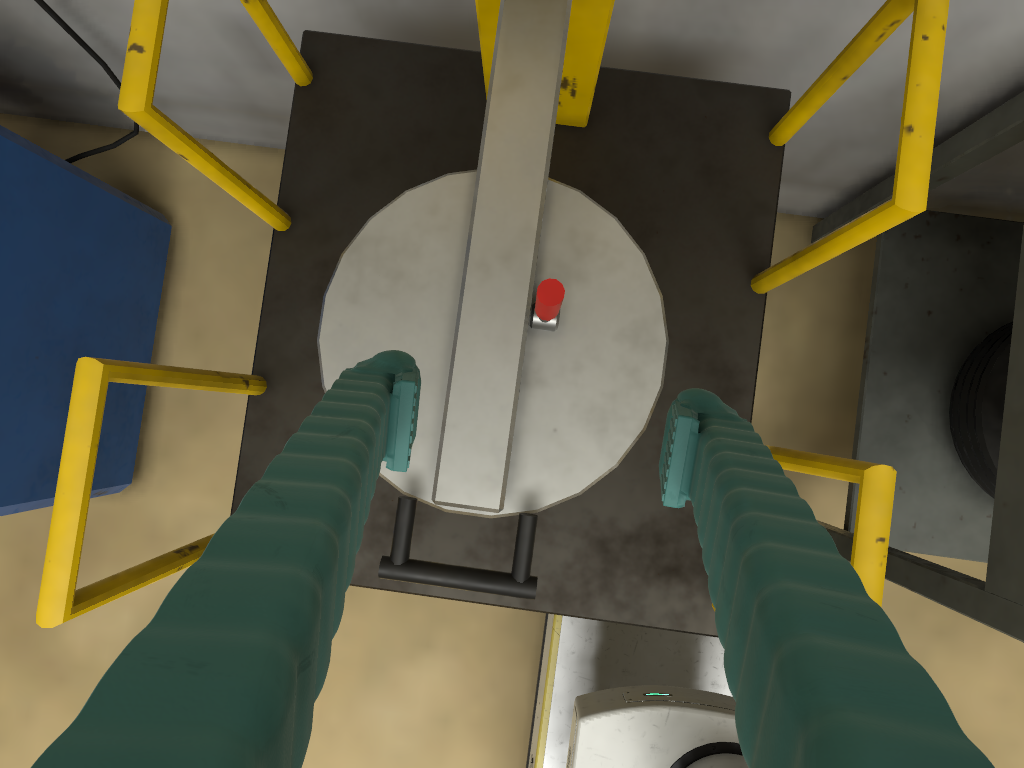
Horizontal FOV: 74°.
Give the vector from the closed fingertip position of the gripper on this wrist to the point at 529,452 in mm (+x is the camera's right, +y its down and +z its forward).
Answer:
(0, 32, 191)

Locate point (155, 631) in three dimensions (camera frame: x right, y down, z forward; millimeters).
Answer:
(-48, 33, 90)

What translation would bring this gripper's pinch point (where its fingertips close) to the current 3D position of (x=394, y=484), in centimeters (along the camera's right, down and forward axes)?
(-9.8, 5.5, 19.2)

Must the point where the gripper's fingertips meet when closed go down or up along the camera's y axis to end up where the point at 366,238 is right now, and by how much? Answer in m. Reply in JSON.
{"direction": "up", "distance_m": 0.126}

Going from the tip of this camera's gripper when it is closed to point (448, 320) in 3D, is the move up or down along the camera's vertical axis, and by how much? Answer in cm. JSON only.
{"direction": "up", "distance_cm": 6.5}

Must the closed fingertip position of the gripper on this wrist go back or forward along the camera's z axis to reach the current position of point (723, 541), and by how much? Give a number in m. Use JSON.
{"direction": "back", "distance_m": 0.125}

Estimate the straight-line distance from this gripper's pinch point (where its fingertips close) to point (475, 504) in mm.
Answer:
177

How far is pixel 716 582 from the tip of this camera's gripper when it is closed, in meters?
0.135

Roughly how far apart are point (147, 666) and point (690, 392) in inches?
9.58

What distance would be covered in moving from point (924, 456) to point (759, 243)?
31.46 inches

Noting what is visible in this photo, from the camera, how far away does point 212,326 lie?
5.295ft

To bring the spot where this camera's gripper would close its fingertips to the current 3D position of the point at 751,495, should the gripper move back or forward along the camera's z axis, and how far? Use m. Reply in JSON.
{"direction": "back", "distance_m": 0.122}

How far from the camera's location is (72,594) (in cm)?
49.4

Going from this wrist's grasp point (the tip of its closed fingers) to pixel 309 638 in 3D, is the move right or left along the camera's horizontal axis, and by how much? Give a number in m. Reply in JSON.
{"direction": "left", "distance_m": 0.043}

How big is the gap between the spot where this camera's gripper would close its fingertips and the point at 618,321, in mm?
215

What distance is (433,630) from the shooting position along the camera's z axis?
62.05 inches

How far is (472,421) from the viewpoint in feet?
1.527

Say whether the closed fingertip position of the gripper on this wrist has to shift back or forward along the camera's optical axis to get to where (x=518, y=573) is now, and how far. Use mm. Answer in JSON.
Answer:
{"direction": "forward", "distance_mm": 167}

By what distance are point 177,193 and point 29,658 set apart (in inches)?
45.27

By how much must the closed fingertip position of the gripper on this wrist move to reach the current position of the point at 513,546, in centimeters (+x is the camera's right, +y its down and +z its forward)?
(-1.1, 17.4, 49.6)
